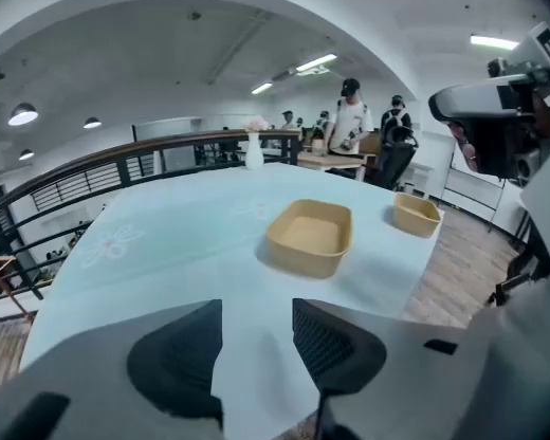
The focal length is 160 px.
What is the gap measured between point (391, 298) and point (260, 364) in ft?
0.55

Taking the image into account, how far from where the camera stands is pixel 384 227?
318 millimetres

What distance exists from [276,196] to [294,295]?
0.34 meters

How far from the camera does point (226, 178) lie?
686 millimetres

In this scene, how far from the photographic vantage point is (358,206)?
0.42 metres

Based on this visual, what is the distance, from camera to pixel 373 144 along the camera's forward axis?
3.73 meters

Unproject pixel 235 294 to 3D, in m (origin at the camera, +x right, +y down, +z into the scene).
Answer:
(-0.045, 0.088, 0.172)

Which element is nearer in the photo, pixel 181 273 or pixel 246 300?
pixel 246 300

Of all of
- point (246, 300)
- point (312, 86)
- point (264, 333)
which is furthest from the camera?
point (312, 86)

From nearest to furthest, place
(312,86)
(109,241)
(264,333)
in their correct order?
(264,333)
(109,241)
(312,86)

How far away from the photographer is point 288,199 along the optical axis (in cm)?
45.2

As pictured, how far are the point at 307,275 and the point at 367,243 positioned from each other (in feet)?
0.47

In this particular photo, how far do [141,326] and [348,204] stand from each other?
0.47 m

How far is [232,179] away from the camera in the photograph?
674 mm

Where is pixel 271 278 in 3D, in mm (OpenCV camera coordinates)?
(-4, 75, 197)

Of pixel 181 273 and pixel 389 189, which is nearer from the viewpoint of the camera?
pixel 181 273

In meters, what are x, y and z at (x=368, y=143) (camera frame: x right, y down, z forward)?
(2.553, -2.048, 3.812)

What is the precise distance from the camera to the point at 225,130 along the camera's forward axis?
94.1 cm

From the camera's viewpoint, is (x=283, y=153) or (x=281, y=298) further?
(x=283, y=153)

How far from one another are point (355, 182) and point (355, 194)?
0.583 feet

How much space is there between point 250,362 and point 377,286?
17.5 cm

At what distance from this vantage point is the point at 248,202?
1.398 feet

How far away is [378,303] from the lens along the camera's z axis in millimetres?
163
